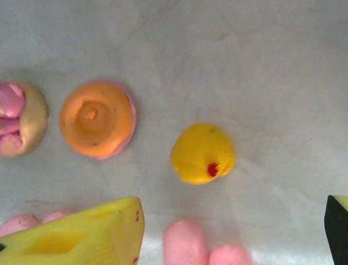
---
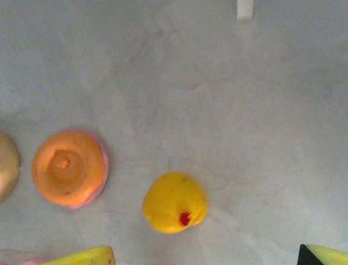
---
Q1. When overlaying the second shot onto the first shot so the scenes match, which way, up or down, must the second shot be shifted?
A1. up

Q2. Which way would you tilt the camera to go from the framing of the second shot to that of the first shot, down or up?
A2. down

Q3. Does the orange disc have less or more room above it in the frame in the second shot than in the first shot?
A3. more

